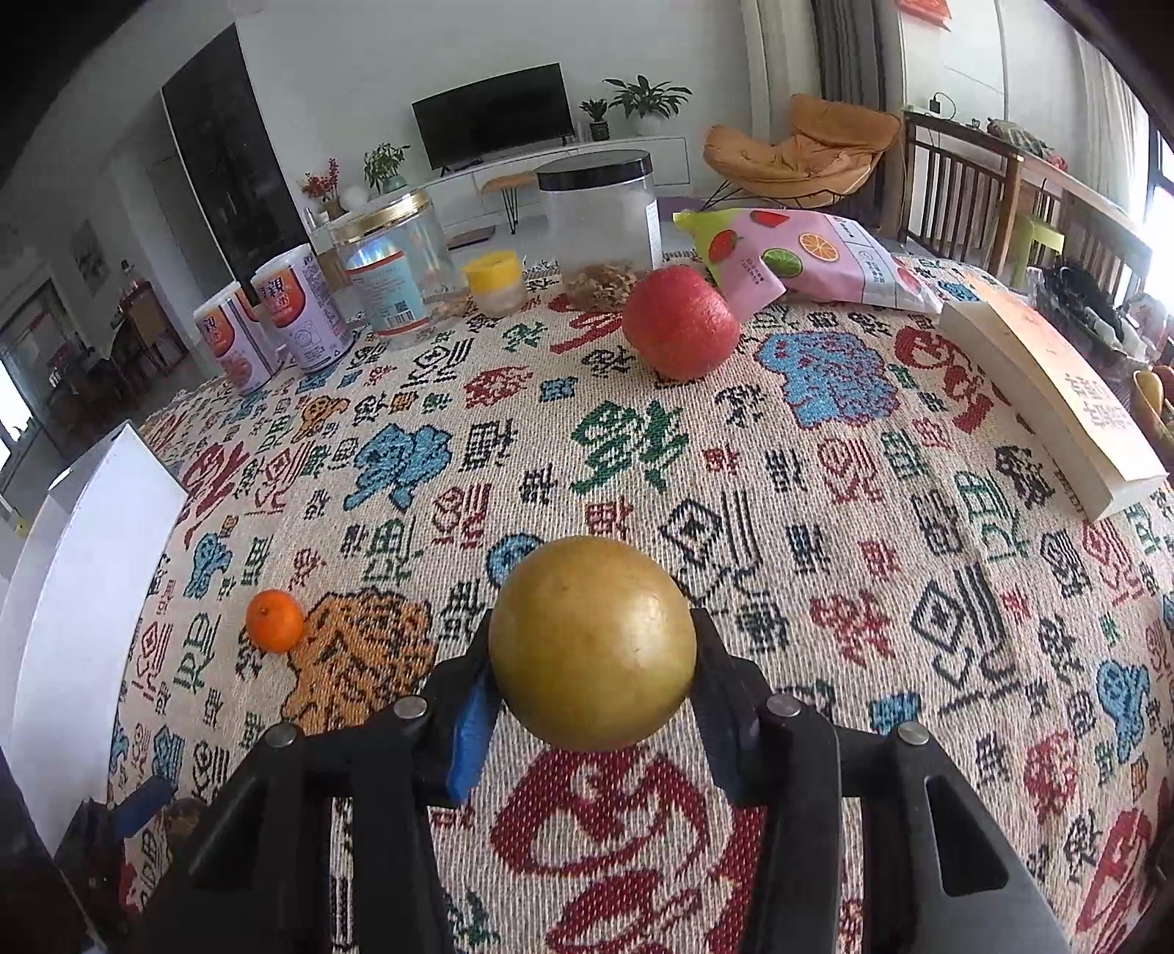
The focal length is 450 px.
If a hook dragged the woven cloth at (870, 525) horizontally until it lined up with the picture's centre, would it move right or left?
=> left
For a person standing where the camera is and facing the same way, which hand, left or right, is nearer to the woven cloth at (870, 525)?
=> right
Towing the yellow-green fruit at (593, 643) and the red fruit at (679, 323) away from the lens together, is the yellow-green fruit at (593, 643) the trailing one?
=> yes
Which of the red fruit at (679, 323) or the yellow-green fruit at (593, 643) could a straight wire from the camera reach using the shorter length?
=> the yellow-green fruit
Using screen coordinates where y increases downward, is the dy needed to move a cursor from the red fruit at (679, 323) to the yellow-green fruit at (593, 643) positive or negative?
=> positive
